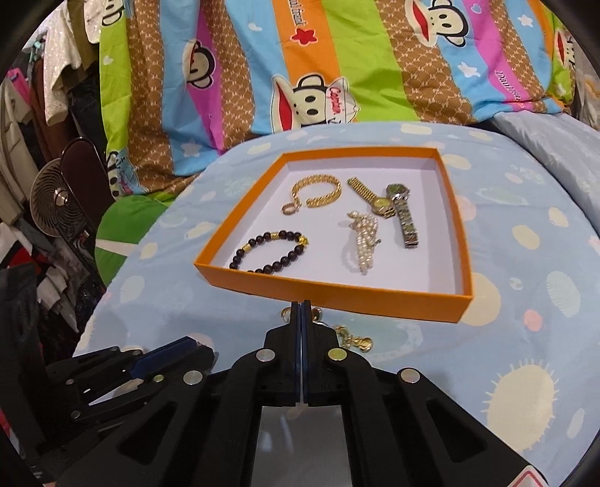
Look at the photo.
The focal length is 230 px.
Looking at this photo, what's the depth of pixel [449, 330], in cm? ~12.2 cm
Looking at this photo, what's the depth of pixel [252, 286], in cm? ~17.3 cm
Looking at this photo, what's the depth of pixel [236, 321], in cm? ~17.1 cm
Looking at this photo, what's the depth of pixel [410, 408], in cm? ~5.0 cm
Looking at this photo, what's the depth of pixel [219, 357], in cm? ~15.2 cm
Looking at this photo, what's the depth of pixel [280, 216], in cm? ~25.1 cm
